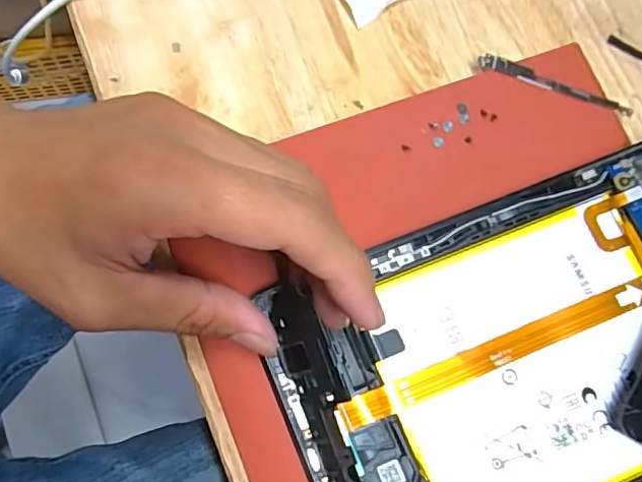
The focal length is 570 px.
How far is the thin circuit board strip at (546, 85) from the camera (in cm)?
24.0
